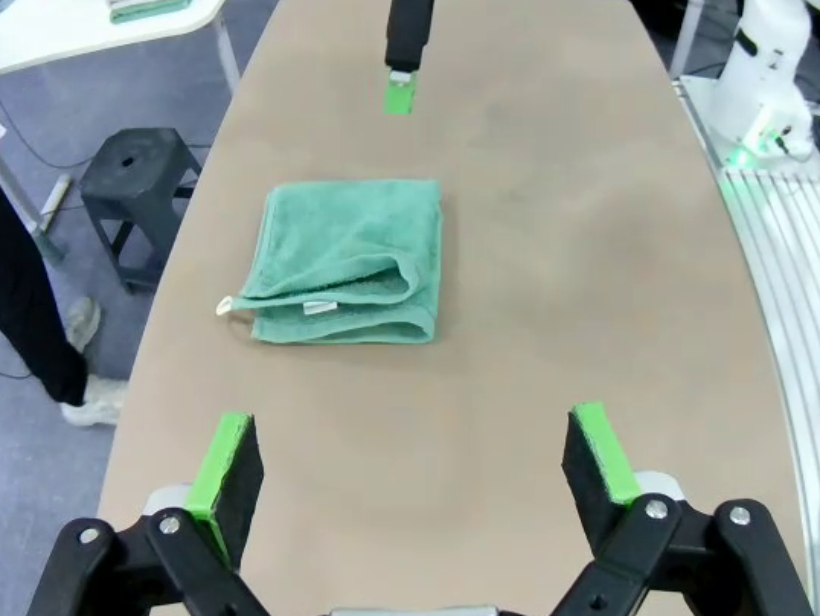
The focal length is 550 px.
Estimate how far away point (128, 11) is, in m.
0.877
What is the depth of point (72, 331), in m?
1.462
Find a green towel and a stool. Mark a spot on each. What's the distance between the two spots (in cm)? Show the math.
Green towel: pixel (346, 256), depth ≈ 51.6 cm
Stool: pixel (130, 183), depth ≈ 129.9 cm
Difference across the image ≈ 69.9 cm
Depth difference = 129.9 − 51.6 = 78.3 cm
Total distance = √(difference across the image² + depth difference²) = √(69.9² + 78.3²) = 105.0 cm
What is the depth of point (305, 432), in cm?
43.0
